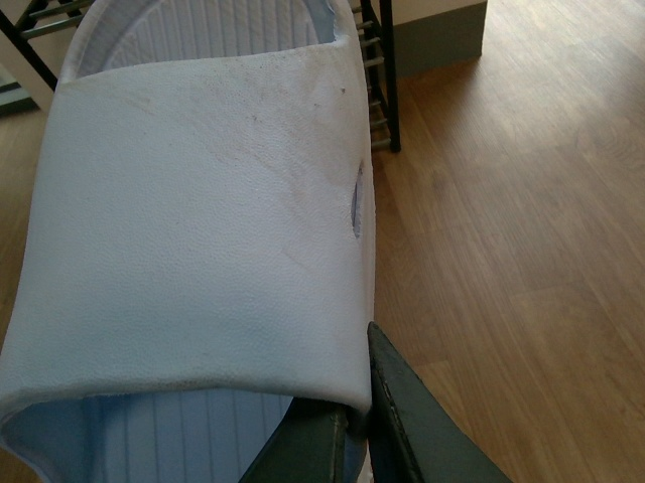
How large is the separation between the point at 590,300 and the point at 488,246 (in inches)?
5.92

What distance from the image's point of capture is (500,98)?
79.2 cm

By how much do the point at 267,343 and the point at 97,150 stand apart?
5.5 centimetres

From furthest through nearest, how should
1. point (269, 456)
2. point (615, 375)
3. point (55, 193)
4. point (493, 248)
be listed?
1. point (493, 248)
2. point (615, 375)
3. point (55, 193)
4. point (269, 456)

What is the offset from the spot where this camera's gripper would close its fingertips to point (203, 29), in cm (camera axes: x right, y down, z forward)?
(-4.0, -8.2, 0.8)

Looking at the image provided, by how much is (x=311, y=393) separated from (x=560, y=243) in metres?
0.633

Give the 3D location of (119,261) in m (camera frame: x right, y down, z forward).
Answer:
(-0.036, 0.003, 0.070)

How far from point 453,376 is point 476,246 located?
0.681 feet

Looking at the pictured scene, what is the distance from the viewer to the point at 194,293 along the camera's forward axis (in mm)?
66

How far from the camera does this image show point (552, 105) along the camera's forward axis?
75.2 cm

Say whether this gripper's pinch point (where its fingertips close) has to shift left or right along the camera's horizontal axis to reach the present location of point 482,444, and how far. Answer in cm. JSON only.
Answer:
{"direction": "right", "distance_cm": 17.8}

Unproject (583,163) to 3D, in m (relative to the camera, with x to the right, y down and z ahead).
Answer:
(0.432, -0.138, 0.660)

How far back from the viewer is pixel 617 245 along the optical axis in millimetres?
572

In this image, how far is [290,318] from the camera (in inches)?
2.65

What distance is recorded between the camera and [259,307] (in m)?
0.066

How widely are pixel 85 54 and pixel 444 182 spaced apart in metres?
0.652

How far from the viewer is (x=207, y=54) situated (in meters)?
0.110

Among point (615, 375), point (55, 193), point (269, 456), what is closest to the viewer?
point (269, 456)

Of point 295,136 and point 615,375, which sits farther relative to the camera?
point 615,375

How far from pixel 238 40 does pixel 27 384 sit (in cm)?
9.5

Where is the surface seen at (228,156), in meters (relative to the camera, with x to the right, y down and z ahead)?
(-0.018, -0.017, 0.077)

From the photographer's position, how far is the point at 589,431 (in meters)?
0.458

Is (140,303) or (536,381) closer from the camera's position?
(140,303)

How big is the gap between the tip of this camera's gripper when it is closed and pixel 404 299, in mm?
502

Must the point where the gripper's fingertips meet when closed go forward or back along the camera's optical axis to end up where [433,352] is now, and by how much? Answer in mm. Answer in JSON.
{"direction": "forward", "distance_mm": 436}

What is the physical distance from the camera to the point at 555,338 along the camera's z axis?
519 mm

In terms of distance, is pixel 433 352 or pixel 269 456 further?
pixel 433 352
